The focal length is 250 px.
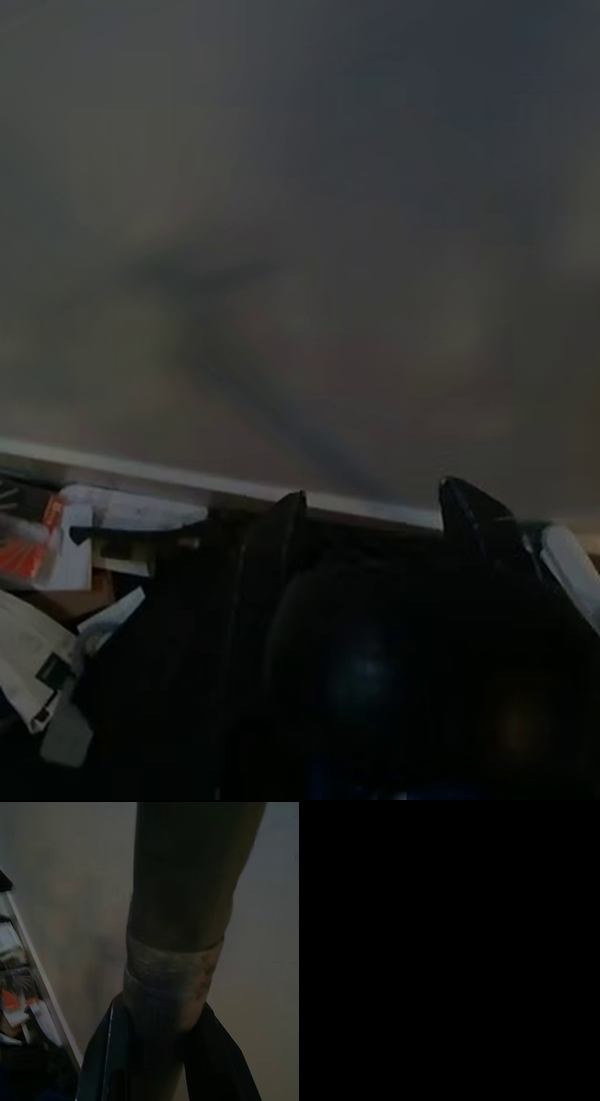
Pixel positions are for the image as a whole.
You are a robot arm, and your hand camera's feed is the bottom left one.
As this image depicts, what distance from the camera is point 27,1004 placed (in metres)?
0.754

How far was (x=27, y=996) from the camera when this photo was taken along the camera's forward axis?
76.7 cm

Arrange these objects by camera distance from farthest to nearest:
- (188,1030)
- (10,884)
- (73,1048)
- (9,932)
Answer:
(9,932) → (73,1048) → (10,884) → (188,1030)

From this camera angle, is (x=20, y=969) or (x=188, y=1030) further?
(x=20, y=969)

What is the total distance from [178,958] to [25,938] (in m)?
0.941

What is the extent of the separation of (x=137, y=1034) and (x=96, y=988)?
1.434 feet

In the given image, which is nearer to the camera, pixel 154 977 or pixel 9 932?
pixel 154 977

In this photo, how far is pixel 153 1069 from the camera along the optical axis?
0.078 metres

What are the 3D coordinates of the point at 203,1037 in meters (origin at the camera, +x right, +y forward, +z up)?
(0.015, 0.073, -0.024)

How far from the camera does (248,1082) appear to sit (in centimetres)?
6.5

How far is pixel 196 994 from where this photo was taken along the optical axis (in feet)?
0.220

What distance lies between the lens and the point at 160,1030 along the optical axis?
7.5 centimetres

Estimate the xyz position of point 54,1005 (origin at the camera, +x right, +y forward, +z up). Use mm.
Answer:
(-287, 746, -165)

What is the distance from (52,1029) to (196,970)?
76.6 cm

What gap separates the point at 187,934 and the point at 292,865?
16.8 centimetres

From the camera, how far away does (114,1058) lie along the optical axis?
65 mm

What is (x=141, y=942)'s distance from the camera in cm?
6.0
